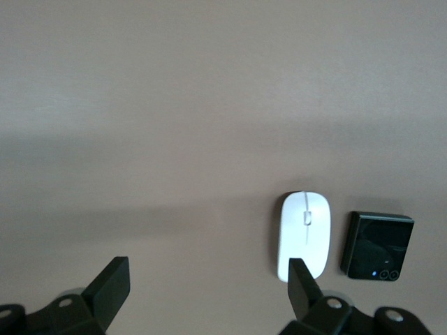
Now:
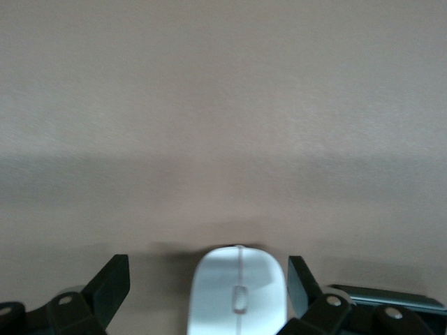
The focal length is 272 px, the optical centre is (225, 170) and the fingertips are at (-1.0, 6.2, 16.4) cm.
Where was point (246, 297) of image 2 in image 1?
[311, 216]
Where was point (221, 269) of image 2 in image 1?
[296, 203]
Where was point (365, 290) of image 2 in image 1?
[369, 213]
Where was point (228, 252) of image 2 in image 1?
[299, 194]
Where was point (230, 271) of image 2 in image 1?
[301, 203]
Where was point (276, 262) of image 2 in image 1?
[325, 199]
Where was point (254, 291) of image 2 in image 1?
[315, 213]
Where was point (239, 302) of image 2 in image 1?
[307, 219]
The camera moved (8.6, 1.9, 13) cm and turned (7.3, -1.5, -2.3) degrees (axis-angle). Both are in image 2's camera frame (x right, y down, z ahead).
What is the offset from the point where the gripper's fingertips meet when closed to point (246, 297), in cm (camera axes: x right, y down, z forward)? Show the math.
Match in image 1: (311, 216)
Lens distortion: small
Without the rotation = (311, 216) rotated by (-7.3, 1.5, 2.3) degrees = (319, 257)
Shift in x = 319 - 246 = 73 px
Pixels from centre = 319 - 225 = 94 px
Depth = (focal length * move right - pixels from centre * move ahead) / shift = (272 * 8.6 - 94 * 13) / 73 = (2339.2 - 1222) / 73 = 1117.2 / 73 = 15.3 cm
Right of the camera = (x - centre x) * depth / focal length = (246 - 225) * 15.3 / 272 = 1.2 cm
Down from the camera = (y - centre y) * depth / focal length = (297 - 170) * 15.3 / 272 = 7.1 cm
From the fingertips = (right, down, depth) - fingertips = (1.2, 7.1, 15.3) - (-1.0, 6.2, 16.4) = (2.2, 0.9, -1.1) cm
Between the fingers? maybe
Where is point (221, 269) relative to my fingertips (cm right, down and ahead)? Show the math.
Match in image 1: (296, 203)
Lens distortion: small
Without the rotation = (296, 203) rotated by (-7.3, 1.5, 2.3) degrees = (303, 242)
Shift in x = 303 - 221 = 82 px
Pixels from centre = 303 - 225 = 78 px
Depth = (focal length * move right - pixels from centre * move ahead) / shift = (272 * 8.6 - 78 * 13) / 82 = (2339.2 - 1014) / 82 = 1325.2 / 82 = 16.2 cm
Right of the camera = (x - centre x) * depth / focal length = (221 - 225) * 16.2 / 272 = -0.2 cm
Down from the camera = (y - centre y) * depth / focal length = (269 - 170) * 16.2 / 272 = 5.9 cm
From the fingertips = (right, down, depth) - fingertips = (-0.2, 5.9, 16.2) - (-1.0, 6.2, 16.4) = (0.8, -0.3, -0.2) cm
Between the fingers? yes
